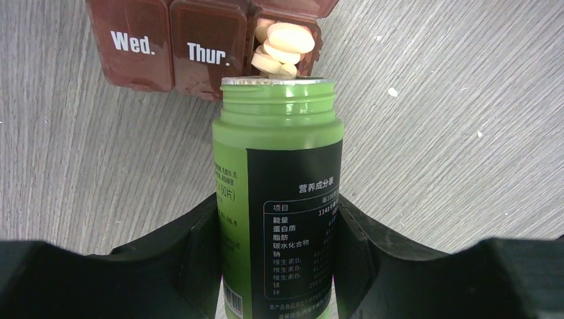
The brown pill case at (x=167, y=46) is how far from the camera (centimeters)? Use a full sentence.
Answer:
The brown pill case at (x=167, y=46) lies at roughly 11.2 cm from the camera.
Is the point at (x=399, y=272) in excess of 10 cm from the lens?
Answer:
nope
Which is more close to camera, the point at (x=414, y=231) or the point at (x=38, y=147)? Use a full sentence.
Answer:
For the point at (x=414, y=231) versus the point at (x=38, y=147), closer to the camera is the point at (x=38, y=147).
